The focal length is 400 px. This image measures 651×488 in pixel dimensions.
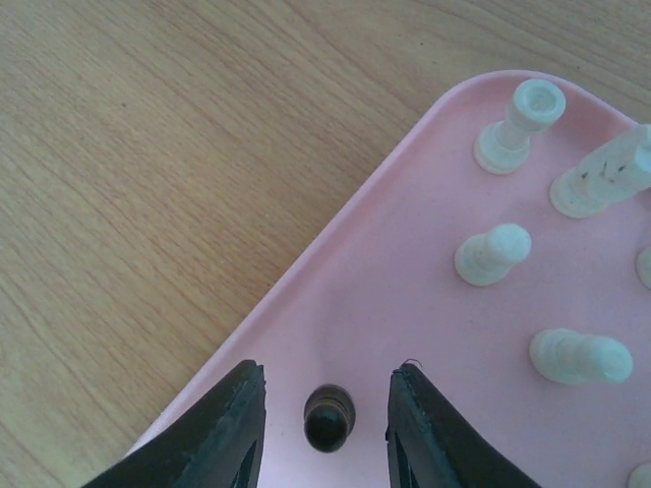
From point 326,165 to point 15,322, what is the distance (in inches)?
4.65

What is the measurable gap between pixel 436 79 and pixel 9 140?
0.534 ft

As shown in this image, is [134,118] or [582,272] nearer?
[582,272]

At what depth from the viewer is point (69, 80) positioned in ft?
0.507

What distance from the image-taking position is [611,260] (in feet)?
0.415

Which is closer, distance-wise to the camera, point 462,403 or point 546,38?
point 462,403

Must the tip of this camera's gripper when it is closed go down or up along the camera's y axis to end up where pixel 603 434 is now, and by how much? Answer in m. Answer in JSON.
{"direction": "down", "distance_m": 0.022}

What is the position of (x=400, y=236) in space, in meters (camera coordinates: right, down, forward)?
(0.024, -0.002, 0.131)

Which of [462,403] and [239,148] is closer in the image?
[462,403]

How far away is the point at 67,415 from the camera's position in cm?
12.5

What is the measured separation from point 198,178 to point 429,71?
3.70 inches

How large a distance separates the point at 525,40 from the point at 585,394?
12.7cm

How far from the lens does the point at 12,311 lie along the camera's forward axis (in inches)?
5.27

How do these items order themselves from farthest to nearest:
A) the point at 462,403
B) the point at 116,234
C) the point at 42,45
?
1. the point at 42,45
2. the point at 116,234
3. the point at 462,403

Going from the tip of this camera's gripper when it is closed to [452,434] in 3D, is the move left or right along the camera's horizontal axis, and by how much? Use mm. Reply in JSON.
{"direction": "right", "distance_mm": 18}

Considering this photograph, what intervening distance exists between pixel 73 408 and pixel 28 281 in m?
0.047

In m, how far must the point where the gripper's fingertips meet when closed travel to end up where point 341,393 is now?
0.022

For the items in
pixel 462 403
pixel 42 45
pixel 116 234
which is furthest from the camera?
pixel 42 45

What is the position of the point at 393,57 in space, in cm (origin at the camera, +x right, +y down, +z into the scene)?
(2.5, -7.1, 15.0)

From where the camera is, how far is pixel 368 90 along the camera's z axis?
0.484 feet

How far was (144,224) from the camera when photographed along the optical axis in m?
0.139

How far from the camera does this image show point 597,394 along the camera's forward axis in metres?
0.117

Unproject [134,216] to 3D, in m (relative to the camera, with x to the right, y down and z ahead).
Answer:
(-0.068, -0.010, 0.140)

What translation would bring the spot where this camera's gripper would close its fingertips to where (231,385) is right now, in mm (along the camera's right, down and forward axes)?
(-19, -7, -20)

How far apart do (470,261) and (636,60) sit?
10.6 centimetres

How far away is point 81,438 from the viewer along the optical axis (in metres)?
0.123

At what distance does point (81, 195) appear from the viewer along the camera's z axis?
0.143 meters
